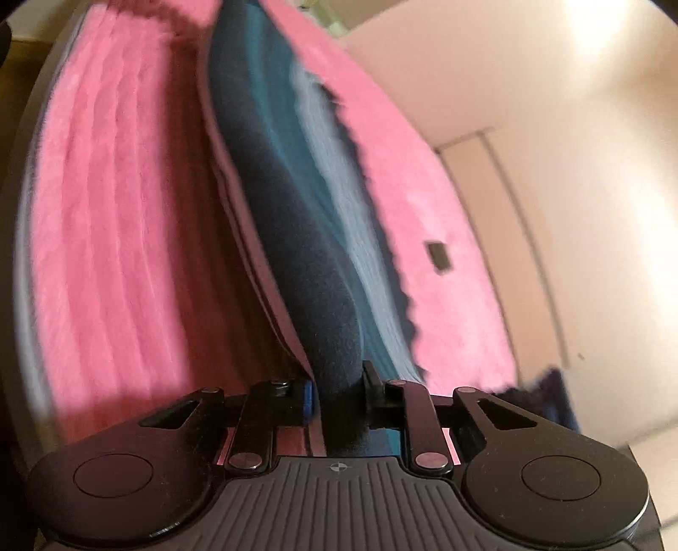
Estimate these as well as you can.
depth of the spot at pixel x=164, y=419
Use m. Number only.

0.070

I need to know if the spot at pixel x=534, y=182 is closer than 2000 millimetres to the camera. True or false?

true

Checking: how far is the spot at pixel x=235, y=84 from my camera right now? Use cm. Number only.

13.8

